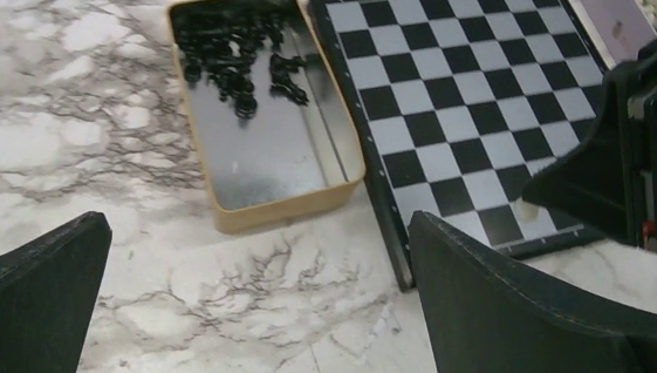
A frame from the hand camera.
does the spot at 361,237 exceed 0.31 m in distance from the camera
Yes.

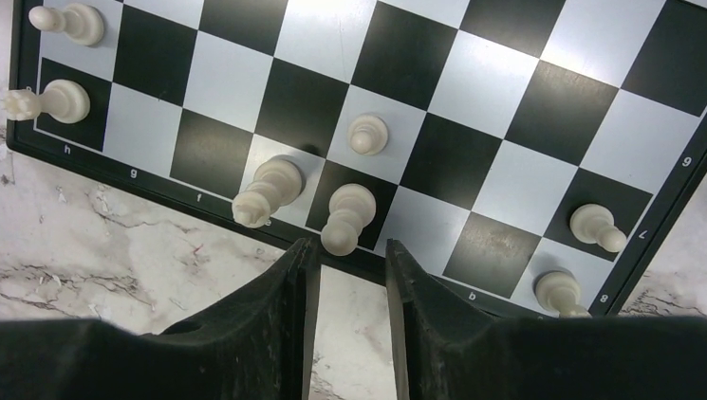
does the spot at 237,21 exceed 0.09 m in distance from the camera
Yes.

